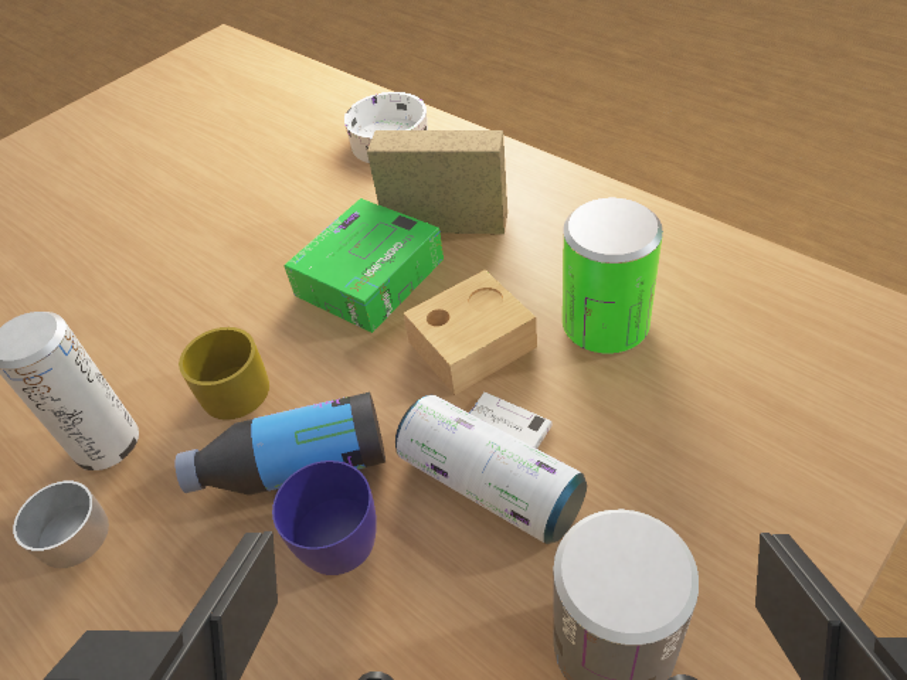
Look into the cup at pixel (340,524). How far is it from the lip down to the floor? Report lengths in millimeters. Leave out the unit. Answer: 43
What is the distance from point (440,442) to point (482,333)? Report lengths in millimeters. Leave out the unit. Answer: 116
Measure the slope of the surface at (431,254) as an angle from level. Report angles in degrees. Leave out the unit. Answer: 90
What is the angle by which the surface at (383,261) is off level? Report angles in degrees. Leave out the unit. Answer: 0
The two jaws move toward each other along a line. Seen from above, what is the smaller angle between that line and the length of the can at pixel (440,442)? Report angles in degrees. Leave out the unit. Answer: 35
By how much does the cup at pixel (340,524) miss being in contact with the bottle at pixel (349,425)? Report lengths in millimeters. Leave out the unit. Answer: 9
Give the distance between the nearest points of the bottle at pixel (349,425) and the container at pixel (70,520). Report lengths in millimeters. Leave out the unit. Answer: 63
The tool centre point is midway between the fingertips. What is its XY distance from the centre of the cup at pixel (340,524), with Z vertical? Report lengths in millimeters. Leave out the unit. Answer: 234
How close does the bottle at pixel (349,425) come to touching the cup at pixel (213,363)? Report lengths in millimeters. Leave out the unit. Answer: 34
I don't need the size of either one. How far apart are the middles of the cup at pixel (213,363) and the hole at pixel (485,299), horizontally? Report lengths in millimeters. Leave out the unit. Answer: 222
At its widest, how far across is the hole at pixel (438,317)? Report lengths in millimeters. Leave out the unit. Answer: 20
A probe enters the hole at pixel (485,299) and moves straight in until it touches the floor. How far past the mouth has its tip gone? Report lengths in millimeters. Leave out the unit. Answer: 3
